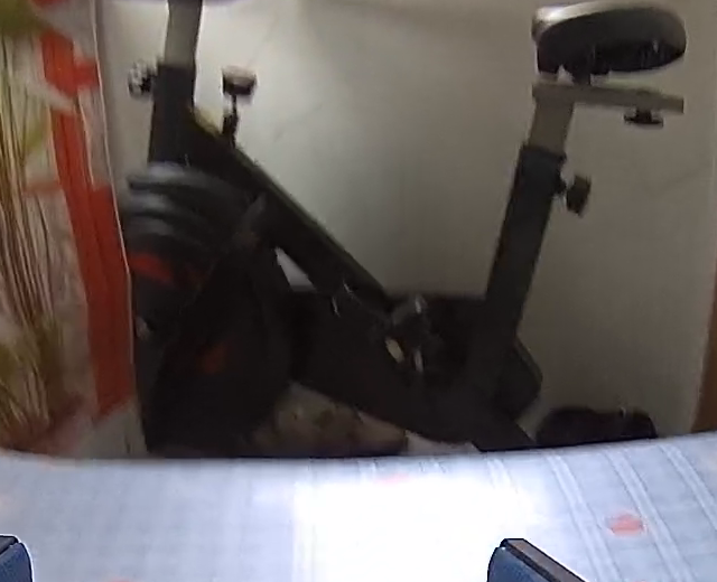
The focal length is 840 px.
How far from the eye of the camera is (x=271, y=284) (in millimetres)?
1320

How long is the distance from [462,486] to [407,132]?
3.076 ft

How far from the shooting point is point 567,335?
57.56 inches

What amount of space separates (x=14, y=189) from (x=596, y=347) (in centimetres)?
99.9

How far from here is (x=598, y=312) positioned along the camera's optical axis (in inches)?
56.37

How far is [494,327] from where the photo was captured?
1.200m

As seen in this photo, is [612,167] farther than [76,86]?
Yes

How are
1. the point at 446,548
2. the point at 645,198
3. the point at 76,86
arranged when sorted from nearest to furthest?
the point at 446,548 < the point at 76,86 < the point at 645,198

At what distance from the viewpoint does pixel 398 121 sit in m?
1.452

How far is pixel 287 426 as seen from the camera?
4.996ft

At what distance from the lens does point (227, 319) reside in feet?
4.467

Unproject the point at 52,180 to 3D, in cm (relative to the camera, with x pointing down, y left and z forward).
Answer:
(-16.1, 42.9, 112.0)

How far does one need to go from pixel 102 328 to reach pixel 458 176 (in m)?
0.655

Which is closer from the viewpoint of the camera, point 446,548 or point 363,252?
point 446,548

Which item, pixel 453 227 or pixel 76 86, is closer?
pixel 76 86

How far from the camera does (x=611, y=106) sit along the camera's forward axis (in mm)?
1040

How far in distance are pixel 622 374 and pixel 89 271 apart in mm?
930

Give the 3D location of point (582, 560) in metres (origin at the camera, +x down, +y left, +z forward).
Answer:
(0.176, -0.152, 0.524)

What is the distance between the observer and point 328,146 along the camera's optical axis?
1.513m

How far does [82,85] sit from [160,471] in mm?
717

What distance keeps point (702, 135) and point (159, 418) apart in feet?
3.449

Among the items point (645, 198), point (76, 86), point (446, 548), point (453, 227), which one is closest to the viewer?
point (446, 548)

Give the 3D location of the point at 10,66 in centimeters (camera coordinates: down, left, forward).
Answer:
(-30.7, 45.5, 102.0)
